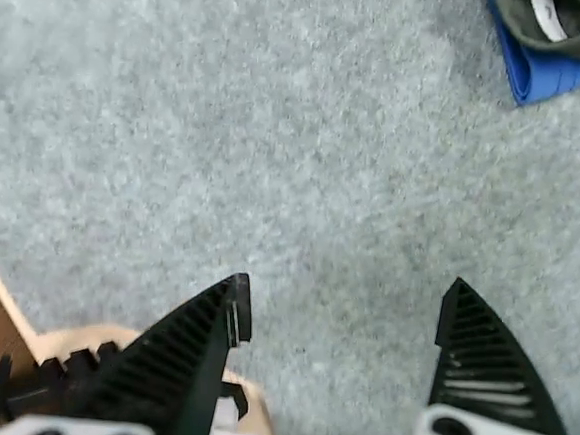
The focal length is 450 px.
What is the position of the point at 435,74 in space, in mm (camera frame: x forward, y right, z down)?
(182, 57, -56)

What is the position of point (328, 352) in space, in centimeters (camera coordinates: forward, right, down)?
(22.4, 1.9, 6.6)

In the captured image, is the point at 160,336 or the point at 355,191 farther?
the point at 355,191

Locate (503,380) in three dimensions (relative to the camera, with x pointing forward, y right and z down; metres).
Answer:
(0.091, 0.041, 0.032)

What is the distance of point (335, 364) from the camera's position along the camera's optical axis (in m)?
0.23

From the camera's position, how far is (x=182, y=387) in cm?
8.8

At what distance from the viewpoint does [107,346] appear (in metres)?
0.21

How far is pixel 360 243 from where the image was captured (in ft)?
0.67

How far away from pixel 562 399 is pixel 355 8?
0.22 meters

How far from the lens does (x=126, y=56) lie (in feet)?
0.57

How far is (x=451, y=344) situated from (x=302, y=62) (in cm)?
11.9

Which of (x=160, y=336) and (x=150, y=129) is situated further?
(x=150, y=129)

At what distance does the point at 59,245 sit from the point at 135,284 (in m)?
0.04

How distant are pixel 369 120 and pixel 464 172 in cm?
4.7

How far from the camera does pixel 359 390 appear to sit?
0.764 ft

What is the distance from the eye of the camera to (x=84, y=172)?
187 millimetres

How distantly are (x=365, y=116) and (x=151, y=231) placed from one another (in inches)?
4.07

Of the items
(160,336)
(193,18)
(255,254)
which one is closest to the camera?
(160,336)

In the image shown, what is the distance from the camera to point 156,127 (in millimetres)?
183

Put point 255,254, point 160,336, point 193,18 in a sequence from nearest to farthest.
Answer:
point 160,336 < point 193,18 < point 255,254

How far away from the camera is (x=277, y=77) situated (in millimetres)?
179

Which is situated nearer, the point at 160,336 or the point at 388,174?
the point at 160,336

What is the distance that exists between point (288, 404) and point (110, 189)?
137 millimetres
